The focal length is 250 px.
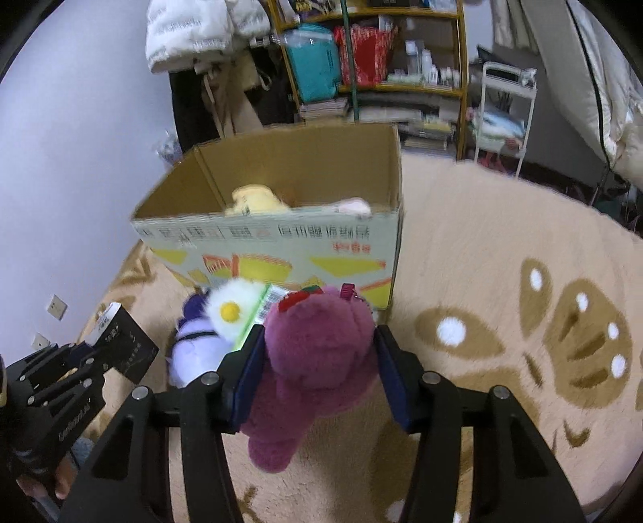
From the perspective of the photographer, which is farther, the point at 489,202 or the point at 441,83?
the point at 441,83

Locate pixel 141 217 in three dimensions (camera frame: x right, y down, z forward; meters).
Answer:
(-0.184, -0.051, 0.204)

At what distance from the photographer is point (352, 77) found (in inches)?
27.25

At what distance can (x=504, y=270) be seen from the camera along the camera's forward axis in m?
0.213

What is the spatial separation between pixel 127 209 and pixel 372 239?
3.972 ft

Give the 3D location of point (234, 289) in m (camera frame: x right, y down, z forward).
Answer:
(-0.070, 0.017, 0.193)

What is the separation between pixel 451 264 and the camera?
232mm

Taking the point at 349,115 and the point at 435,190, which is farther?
the point at 349,115

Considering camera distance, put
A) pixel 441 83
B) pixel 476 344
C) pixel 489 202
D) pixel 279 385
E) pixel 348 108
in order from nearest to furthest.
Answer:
pixel 279 385 → pixel 476 344 → pixel 489 202 → pixel 441 83 → pixel 348 108

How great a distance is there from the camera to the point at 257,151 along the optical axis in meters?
0.264

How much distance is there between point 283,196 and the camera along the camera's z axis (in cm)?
31.4

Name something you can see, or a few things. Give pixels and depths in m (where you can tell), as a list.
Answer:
- white rack (510, 86)
- yellow plush (257, 199): 0.264 m
- beige patterned rug (502, 250): 0.228 m
- pink plush bear (318, 362): 0.096 m
- open cardboard box (281, 241): 0.165 m

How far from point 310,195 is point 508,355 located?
0.285m

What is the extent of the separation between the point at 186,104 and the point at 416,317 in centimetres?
108.1

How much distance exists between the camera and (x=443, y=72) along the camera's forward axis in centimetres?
65.7

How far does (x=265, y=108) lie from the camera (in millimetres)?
941

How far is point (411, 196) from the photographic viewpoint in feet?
1.017

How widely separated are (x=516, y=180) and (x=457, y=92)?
2.025ft
